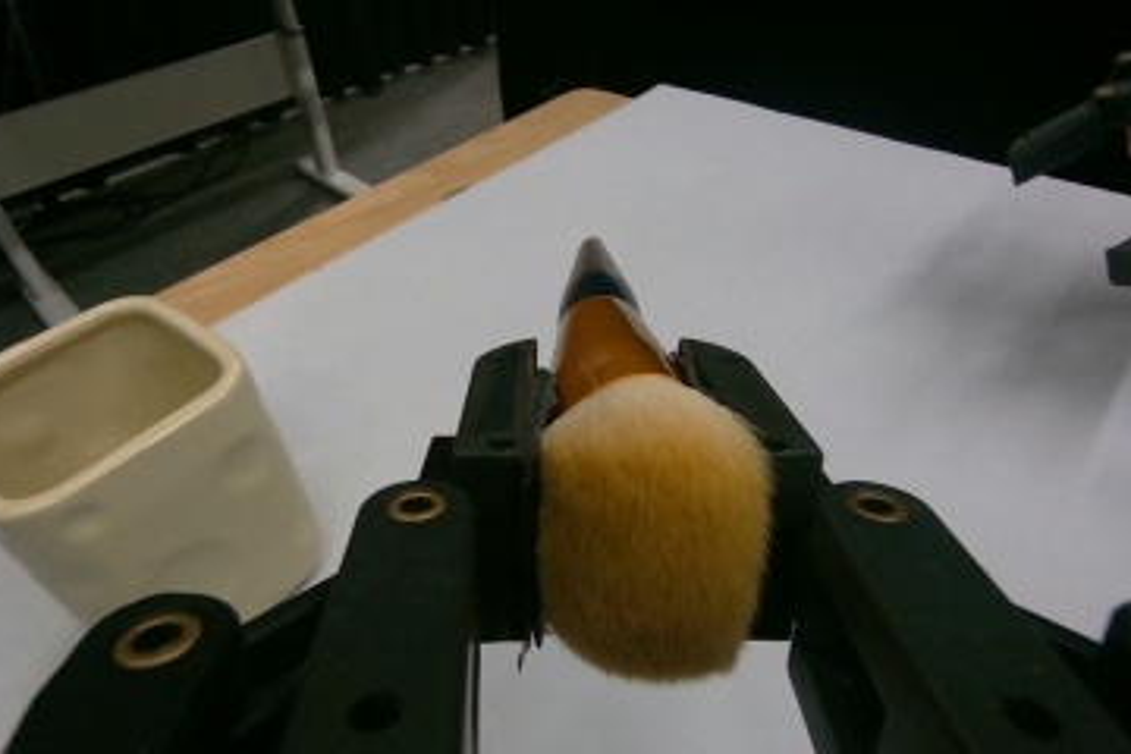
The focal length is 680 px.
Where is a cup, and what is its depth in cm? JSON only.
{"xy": [114, 457], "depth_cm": 18.8}
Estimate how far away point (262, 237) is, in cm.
163.3
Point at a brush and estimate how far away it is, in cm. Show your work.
Position in the image: (645, 510)
Opposite edges: (540, 456), (770, 466)
Span in pixels = sqrt((770 - 540)^2 + (466 - 456)^2) = 230 px
Actual span: about 2.6 cm
Distance from the camera = focal length * actual span / span in pixels = 680 * 2.6 / 230 = 7.7 cm
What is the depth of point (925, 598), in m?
0.06
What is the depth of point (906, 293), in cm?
39.9
